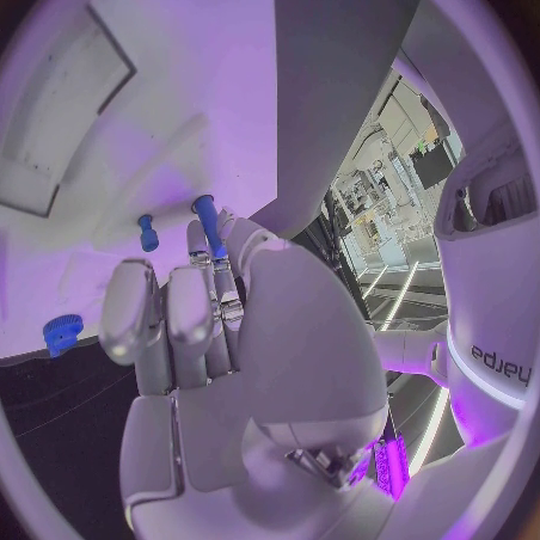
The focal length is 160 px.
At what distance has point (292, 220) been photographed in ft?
1.38

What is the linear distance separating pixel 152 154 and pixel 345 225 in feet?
11.51

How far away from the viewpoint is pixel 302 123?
0.13m

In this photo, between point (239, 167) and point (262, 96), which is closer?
point (262, 96)

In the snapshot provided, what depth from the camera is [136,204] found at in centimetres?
8.5

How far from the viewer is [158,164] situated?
76 mm

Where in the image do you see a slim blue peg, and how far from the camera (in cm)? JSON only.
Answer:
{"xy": [209, 225], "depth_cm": 12.6}

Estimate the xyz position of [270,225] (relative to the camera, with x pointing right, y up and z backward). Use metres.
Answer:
(0.001, 0.077, -0.342)

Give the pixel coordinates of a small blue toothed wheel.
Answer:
(59, 333)

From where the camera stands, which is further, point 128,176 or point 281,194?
point 281,194

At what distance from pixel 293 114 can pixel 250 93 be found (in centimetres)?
5.1

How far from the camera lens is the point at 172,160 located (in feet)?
0.27

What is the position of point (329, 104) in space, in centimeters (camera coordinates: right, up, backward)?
(6.0, 13.0, -12.2)

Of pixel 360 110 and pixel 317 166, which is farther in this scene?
pixel 317 166

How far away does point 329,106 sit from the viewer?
0.12 m

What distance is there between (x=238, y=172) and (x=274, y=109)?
2.21 inches

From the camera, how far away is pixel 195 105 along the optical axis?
6.4 centimetres

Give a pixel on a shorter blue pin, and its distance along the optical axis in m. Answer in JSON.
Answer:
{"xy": [148, 233], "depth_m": 0.094}

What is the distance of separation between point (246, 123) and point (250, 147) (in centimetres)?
2.3

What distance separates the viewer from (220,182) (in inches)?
5.19
